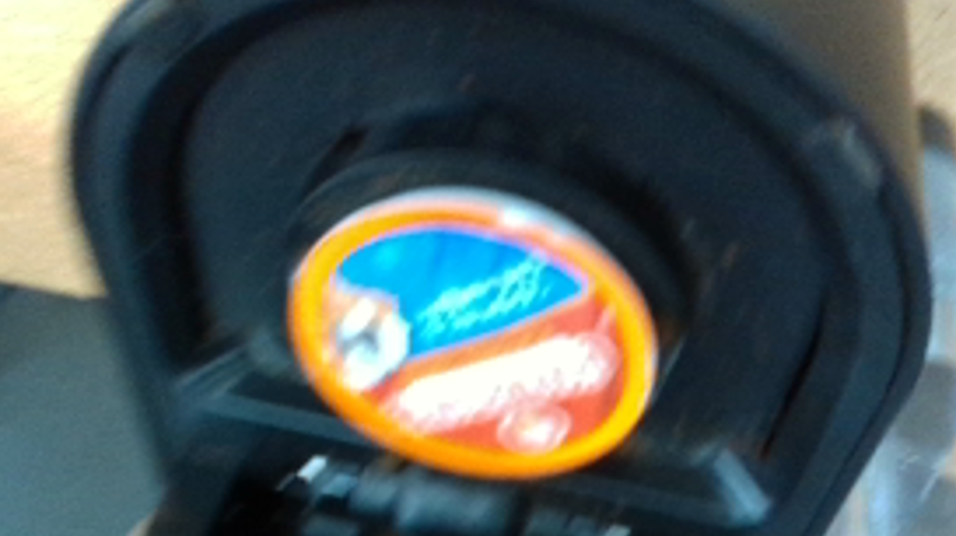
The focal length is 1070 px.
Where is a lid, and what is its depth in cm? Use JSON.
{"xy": [278, 138], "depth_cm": 14.5}
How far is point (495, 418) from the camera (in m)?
0.155
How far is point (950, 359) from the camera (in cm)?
32.6
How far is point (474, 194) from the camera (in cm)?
13.1
